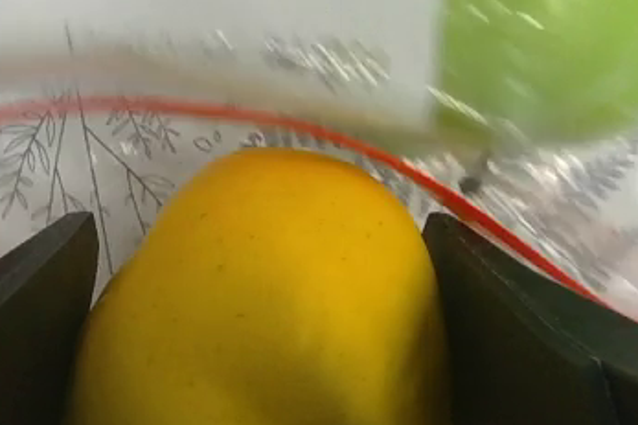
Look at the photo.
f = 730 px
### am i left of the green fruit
Yes

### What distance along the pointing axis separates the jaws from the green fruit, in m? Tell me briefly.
Roughly 0.057 m.

